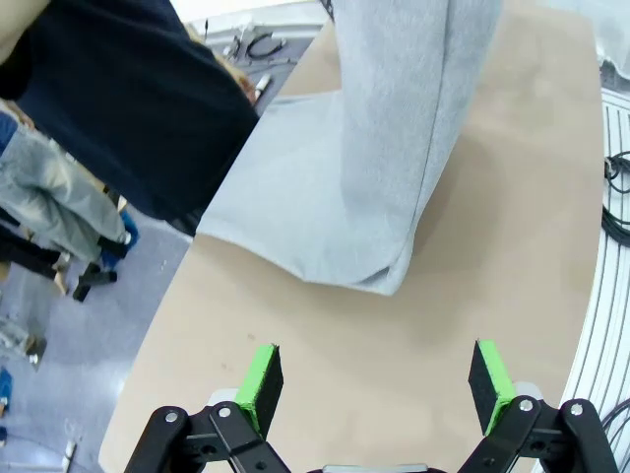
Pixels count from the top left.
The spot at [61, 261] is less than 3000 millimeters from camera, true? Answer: yes
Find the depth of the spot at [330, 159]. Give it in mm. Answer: That's 544 millimeters.
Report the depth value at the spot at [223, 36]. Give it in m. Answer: The depth is 2.477 meters.
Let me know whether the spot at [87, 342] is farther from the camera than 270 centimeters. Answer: no
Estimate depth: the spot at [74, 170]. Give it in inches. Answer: Around 63.8 inches.
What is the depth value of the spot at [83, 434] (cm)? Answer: Somewhere near 153.8 centimeters.
